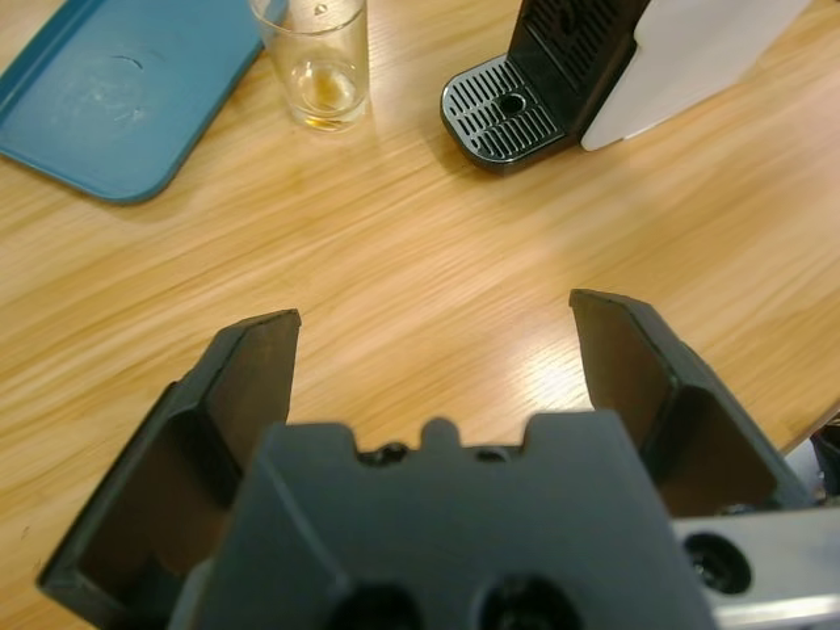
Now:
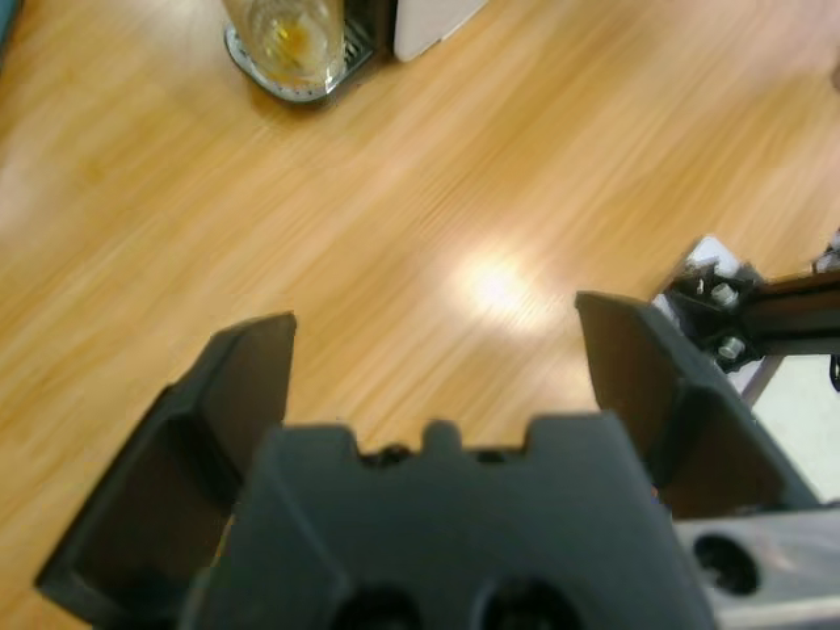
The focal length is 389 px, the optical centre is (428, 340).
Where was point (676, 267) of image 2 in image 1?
[824, 410]
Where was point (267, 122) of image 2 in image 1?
[450, 174]
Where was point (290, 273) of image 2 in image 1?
[432, 308]
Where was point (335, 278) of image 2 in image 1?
[471, 324]
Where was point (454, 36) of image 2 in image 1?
[636, 138]
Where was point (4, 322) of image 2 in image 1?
[176, 280]
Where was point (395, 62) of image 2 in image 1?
[578, 148]
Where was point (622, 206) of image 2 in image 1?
[776, 332]
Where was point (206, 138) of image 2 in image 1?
[395, 175]
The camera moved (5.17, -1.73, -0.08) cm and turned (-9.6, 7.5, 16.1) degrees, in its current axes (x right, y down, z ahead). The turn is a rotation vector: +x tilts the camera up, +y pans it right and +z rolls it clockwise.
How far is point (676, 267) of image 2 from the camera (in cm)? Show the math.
Match in image 1: (824, 410)
Lens distortion: too large to triangulate
Depth: about 33.5 cm
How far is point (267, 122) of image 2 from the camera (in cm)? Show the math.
Match in image 1: (450, 174)
Lens distortion: small
Without the rotation = (450, 174) rotated by (9.6, -7.5, -16.1) degrees = (338, 97)
Parallax in x = 338 - 267 = 71 px
Pixels from centre = 338 - 428 = -90 px
Depth = (focal length * move right - pixels from centre * move ahead) / parallax = (389 * 5.17 - (-90) * (-0.08)) / 71 = (2011.13 - 7.2) / 71 = 2003.93 / 71 = 28.2 cm
